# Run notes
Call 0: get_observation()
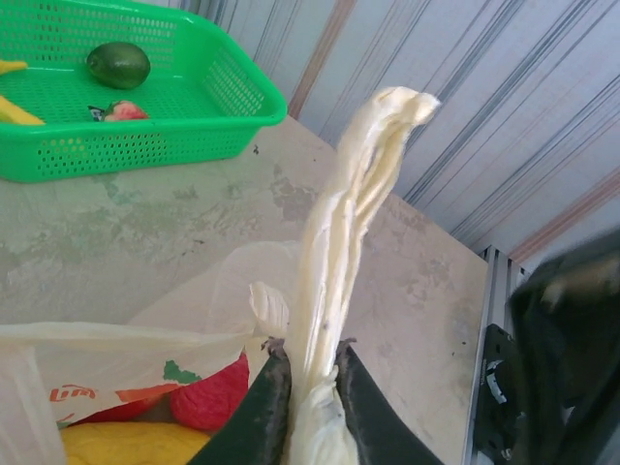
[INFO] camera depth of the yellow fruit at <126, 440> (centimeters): 25.2
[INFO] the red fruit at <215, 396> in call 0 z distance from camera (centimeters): 28.7
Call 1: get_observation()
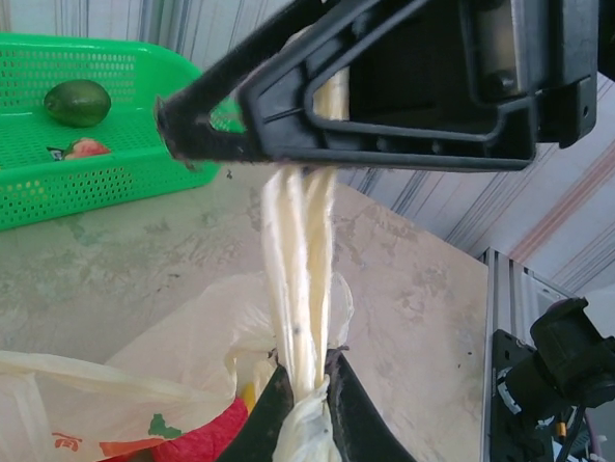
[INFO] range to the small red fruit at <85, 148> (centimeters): 44.8
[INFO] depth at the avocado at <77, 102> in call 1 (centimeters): 51.8
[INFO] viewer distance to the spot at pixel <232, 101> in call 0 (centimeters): 58.4
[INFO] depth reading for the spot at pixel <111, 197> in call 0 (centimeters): 42.1
